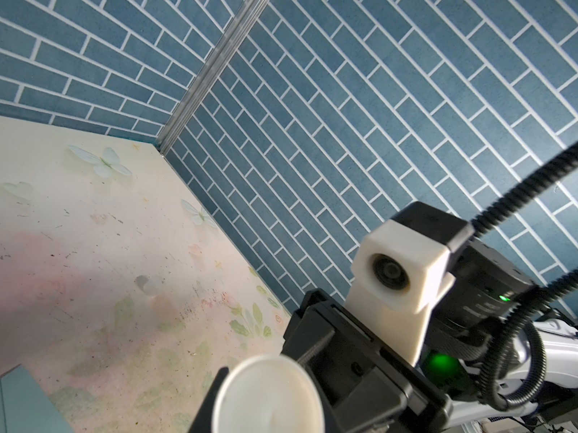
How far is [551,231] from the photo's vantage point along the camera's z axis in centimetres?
57.5

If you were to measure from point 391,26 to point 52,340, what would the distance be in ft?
2.595

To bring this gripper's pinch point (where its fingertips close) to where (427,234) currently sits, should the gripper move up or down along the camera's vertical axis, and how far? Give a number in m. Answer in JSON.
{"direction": "up", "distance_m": 0.051}

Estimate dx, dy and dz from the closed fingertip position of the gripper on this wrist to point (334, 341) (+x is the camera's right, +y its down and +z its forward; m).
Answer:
(0.038, 0.012, 0.055)

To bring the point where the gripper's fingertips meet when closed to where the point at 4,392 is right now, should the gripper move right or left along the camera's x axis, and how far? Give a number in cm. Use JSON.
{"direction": "left", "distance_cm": 24.9}

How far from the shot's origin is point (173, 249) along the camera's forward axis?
0.473m

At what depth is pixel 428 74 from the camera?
589 mm

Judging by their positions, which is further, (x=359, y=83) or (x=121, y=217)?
(x=359, y=83)

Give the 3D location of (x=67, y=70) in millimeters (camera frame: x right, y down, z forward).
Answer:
(-402, -246, 416)

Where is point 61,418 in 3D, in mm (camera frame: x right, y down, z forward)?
(-224, 186, 200)

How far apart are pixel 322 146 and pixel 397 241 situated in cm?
58.0

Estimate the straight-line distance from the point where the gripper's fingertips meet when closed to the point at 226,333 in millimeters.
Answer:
397

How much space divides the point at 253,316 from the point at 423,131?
55.0cm

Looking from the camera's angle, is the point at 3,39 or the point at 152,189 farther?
the point at 152,189

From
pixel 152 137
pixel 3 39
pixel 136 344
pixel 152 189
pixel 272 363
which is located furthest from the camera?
pixel 152 137

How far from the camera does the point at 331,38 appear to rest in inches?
24.43

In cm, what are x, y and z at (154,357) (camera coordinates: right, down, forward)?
(-18.9, 18.4, 30.7)

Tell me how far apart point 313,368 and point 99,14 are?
0.585 m

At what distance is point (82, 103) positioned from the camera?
475 mm

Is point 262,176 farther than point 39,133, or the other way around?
point 262,176

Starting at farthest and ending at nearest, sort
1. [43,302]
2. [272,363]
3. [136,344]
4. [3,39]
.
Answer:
[3,39] → [136,344] → [43,302] → [272,363]

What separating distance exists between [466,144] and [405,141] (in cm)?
11.9

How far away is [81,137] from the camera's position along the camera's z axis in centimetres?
47.4

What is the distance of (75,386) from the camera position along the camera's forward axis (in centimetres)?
22.3

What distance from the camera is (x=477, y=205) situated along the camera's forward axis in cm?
60.0

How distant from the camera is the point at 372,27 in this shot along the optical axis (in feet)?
1.973

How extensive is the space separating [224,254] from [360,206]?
36.9cm
